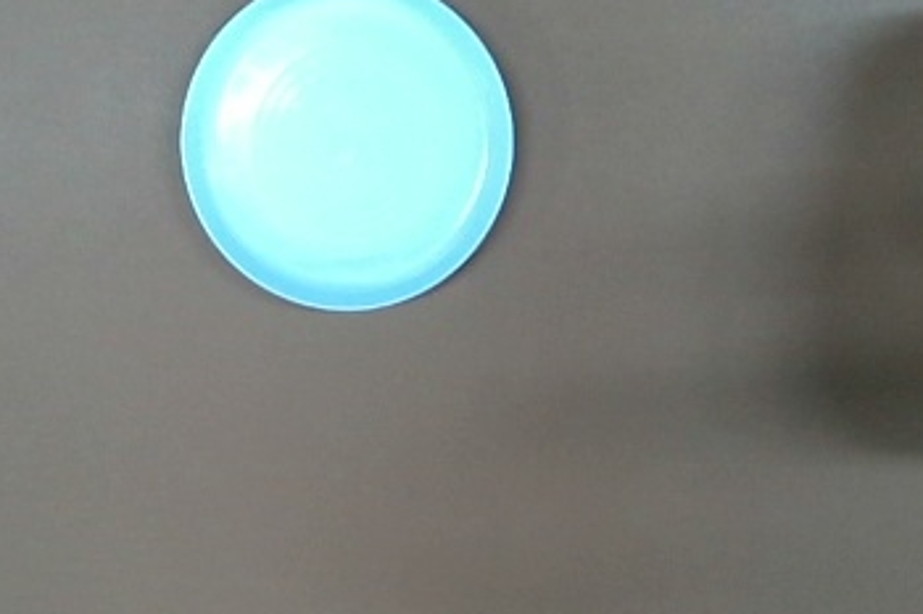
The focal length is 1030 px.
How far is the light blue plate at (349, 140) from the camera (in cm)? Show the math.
Real size ≈ 18.4 cm
Edges: (183, 142), (512, 142)
Apparent size = 512 - 183 = 329 px
Depth = focal length · real size / apparent size = 1030 · 18.4 / 329 = 57.6 cm
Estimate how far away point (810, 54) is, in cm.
56.8
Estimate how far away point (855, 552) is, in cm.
62.4
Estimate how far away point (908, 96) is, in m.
0.571
